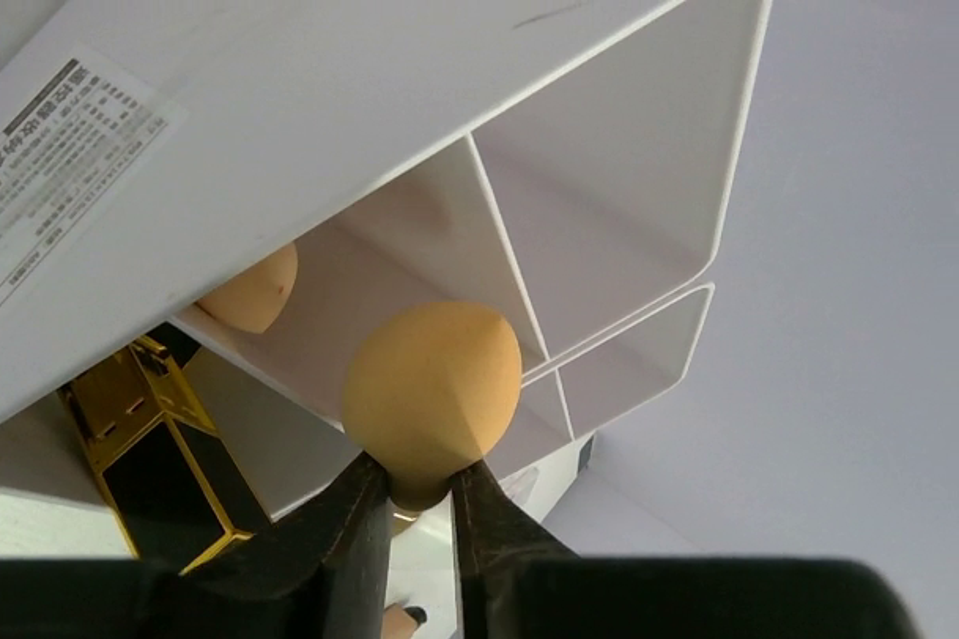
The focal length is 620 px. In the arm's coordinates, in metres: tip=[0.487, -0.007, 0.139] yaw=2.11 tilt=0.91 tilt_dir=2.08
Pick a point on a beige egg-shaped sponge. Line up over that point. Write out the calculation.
Beige egg-shaped sponge: pixel (432, 386)
Where the gripper would land: (253, 337)
Gap right in the image: about -0.003 m
Gap up in the image: about 0.037 m (measured parallel to the ground, though from here the point appears below the landing spot)
Image right, in the arm's axes = (cos(yaw), sin(yaw)) = (cos(2.11), sin(2.11)) = (-0.513, 0.858)
Image up, in the arm's axes = (-sin(yaw), cos(yaw)) = (-0.858, -0.513)
Move = gap right * image right + gap up * image up = -0.003 * (-0.513, 0.858) + 0.037 * (-0.858, -0.513) = (-0.030, -0.022) m
Goal = tip + move = (0.487, -0.007) + (-0.030, -0.022) = (0.457, -0.029) m
Distance to move = sqrt((-0.030)^2 + (-0.022)^2) = 0.037 m
Already lined up (within 0.02 m)? 0.037 >= 0.02, so no
